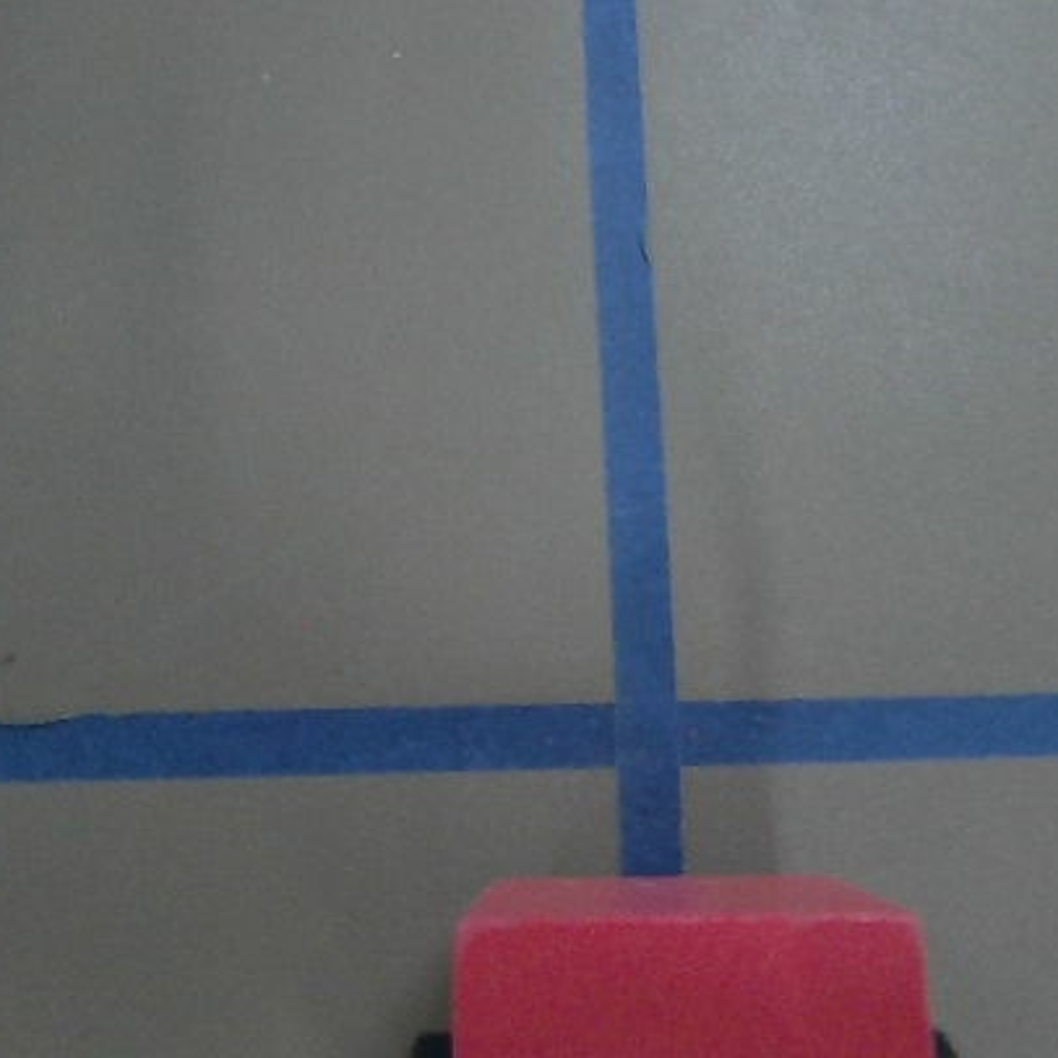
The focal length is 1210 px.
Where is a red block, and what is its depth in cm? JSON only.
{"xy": [694, 965], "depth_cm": 13.9}
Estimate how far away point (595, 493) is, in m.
0.20
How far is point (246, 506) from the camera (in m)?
0.20
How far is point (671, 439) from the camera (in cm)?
20.4
